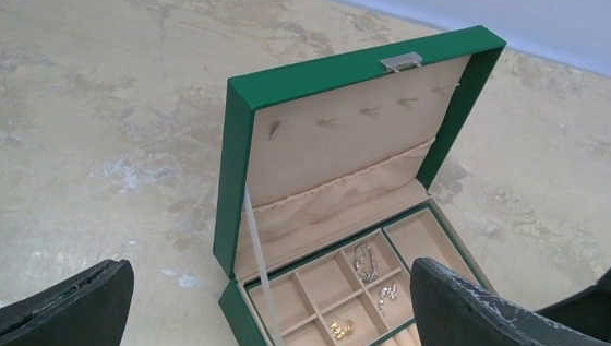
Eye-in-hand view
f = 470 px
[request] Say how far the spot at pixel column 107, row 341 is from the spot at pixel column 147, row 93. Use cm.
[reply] ~41.8 cm
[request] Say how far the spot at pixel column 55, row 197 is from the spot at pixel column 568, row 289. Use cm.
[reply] ~56.6 cm
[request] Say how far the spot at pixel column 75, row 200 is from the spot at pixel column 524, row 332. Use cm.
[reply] ~41.4 cm
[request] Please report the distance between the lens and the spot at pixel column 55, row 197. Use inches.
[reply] ~16.2 in
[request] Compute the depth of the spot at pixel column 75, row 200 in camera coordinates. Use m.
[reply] ~0.416 m
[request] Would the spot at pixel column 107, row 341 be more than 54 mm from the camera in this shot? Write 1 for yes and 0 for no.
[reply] 1
